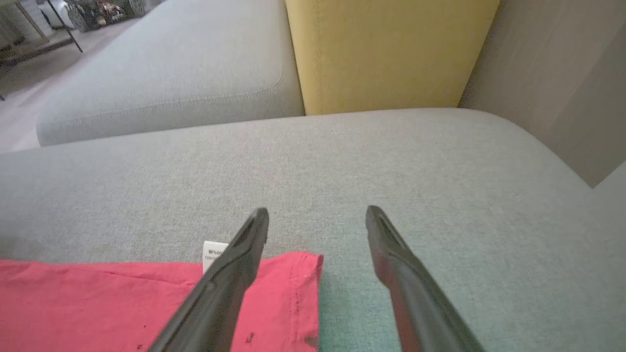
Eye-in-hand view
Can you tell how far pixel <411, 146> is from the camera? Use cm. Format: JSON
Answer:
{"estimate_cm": 27.3}
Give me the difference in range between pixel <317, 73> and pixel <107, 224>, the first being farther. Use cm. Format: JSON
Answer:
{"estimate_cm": 20.2}
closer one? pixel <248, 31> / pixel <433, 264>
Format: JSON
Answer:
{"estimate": "pixel <433, 264>"}
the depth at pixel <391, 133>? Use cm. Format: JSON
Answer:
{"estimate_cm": 29.5}
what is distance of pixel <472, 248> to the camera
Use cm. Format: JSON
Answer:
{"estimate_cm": 18.6}
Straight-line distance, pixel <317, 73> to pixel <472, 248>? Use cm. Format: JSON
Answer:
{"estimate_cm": 35.8}
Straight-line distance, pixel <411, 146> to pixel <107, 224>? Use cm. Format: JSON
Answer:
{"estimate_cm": 31.0}
